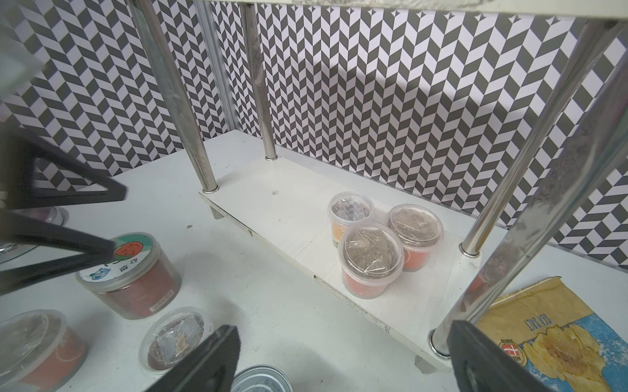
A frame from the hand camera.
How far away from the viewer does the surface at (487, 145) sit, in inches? 17.2 in
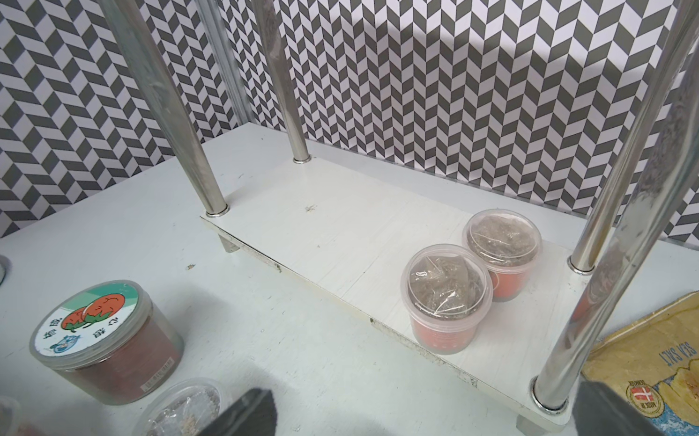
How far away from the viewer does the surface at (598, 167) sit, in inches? 16.5 in
